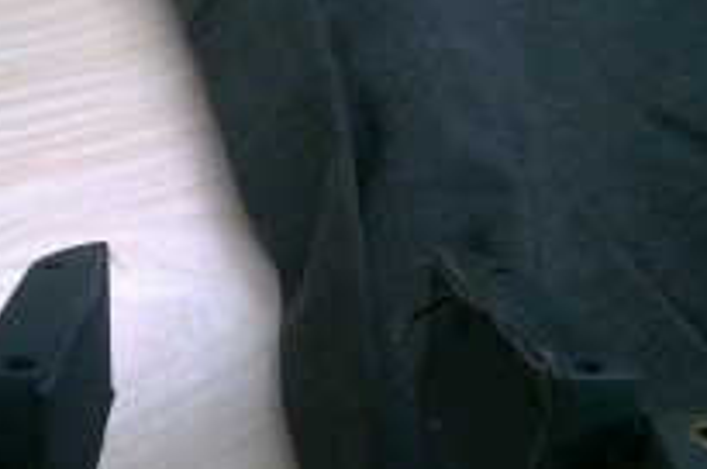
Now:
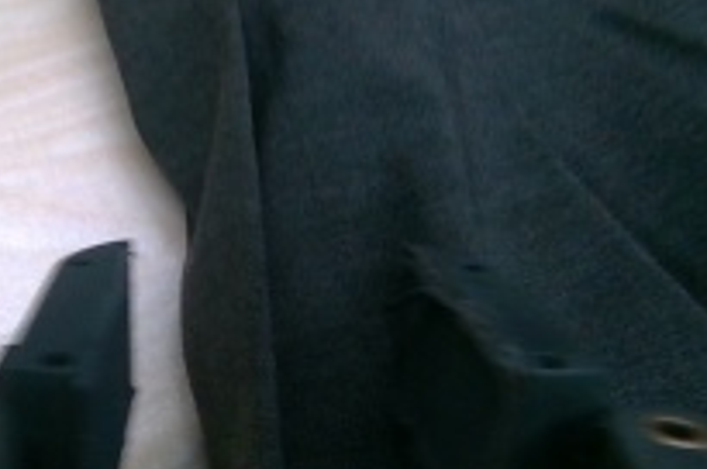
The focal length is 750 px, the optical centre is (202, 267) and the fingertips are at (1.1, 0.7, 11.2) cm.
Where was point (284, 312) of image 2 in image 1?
[382, 362]
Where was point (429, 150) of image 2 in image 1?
[503, 227]
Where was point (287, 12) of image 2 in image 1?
[385, 106]
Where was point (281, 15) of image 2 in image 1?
[379, 109]
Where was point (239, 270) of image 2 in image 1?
[349, 326]
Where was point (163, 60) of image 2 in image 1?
[270, 139]
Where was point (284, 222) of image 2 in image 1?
[379, 285]
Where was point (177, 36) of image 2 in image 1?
[284, 120]
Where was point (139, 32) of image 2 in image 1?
[247, 114]
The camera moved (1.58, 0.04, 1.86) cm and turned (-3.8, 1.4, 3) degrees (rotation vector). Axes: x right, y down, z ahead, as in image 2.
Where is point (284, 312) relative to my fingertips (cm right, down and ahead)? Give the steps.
Same point in image 1: (382, 362)
Lens distortion: small
With the camera's turn undone = (382, 362) rotated by (3.8, -1.4, -3) degrees = (365, 302)
Shift in x = 365 - 284 = 81 px
Pixels from centre = 365 - 202 = 163 px
Depth = (focal length * move right - pixels from centre * move ahead) / shift = (750 * 1.58 - 163 * 1.86) / 81 = (1185 - 303.18) / 81 = 881.82 / 81 = 10.9 cm
Right of the camera = (x - centre x) * depth / focal length = (284 - 202) * 10.9 / 750 = 1.2 cm
Down from the camera = (y - centre y) * depth / focal length = (312 - 267) * 10.9 / 750 = 0.7 cm
From the fingertips = (right, down, depth) - fingertips = (1.2, 0.7, 10.9) - (1.1, 0.7, 11.2) = (0.1, 0.0, -0.3) cm
Would closing now pinch that exact spot? yes
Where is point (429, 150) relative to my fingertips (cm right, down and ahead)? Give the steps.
Same point in image 1: (503, 227)
Lens distortion: small
With the camera's turn undone = (503, 227) rotated by (3.8, -1.4, -3) degrees = (480, 162)
Shift in x = 480 - 429 = 51 px
Pixels from centre = 480 - 202 = 278 px
Depth = (focal length * move right - pixels from centre * move ahead) / shift = (750 * 1.58 - 278 * 1.86) / 51 = (1185 - 517.08) / 51 = 667.92 / 51 = 13.1 cm
Right of the camera = (x - centre x) * depth / focal length = (429 - 202) * 13.1 / 750 = 4.0 cm
Down from the camera = (y - centre y) * depth / focal length = (150 - 267) * 13.1 / 750 = -2.0 cm
From the fingertips = (right, down, depth) - fingertips = (4.0, -2.0, 13.1) - (1.1, 0.7, 11.2) = (2.9, -2.7, 1.9) cm
Would closing now pinch that exact spot? no
